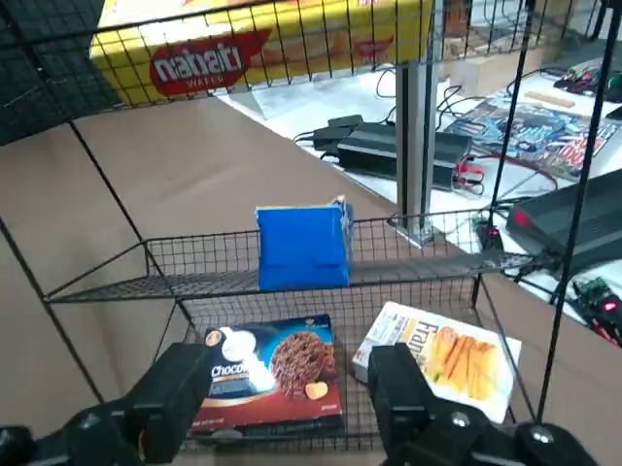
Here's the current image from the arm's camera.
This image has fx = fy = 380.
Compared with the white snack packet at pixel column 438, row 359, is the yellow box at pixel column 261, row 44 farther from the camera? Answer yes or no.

No.

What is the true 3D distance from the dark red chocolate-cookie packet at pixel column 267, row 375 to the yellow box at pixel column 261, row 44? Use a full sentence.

The Euclidean distance from the dark red chocolate-cookie packet at pixel column 267, row 375 to the yellow box at pixel column 261, row 44 measures 0.324 m.

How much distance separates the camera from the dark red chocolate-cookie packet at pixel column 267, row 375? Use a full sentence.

The distance from the camera to the dark red chocolate-cookie packet at pixel column 267, row 375 comes out to 0.406 m.

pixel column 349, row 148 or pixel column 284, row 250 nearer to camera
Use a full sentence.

Comparing pixel column 349, row 148 with pixel column 284, row 250, the nearer to the camera is pixel column 284, row 250.

